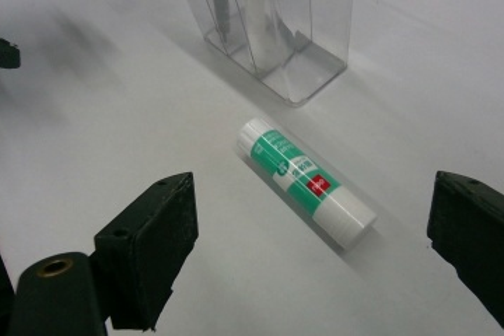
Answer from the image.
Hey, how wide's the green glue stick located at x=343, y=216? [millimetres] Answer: 23 mm
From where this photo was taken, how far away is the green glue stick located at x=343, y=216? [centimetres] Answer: 15.8 cm
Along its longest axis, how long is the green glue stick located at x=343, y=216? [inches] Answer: 3.7 in
